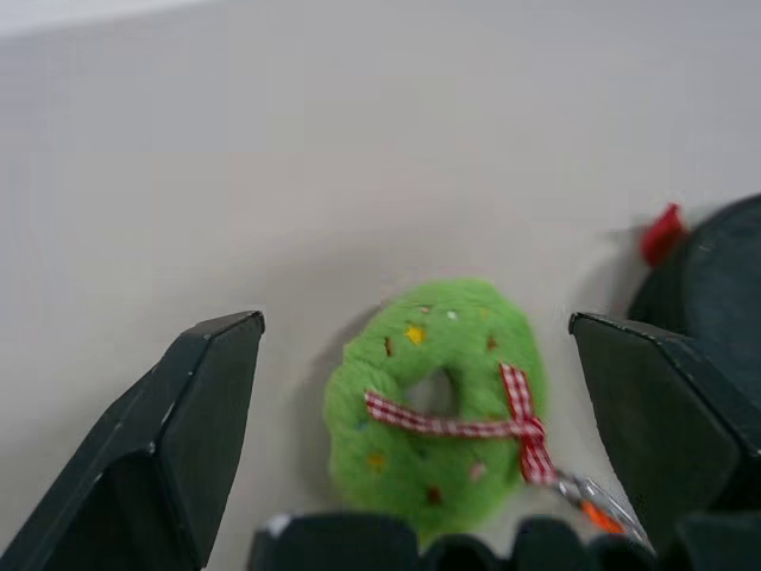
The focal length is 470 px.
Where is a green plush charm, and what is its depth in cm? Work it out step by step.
Position in the image: (426, 470)
Edge pixels: (326, 419), (544, 398)
Span in pixels = √((544 − 326)² + (419 − 398)²) = 219 px
Actual span ≈ 6.3 cm
Distance from the camera = focal length × actual span / span in pixels = 470 × 6.3 / 219 = 13.5 cm
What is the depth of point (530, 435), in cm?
12.8
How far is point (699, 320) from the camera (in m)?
0.141
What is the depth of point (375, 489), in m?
0.122
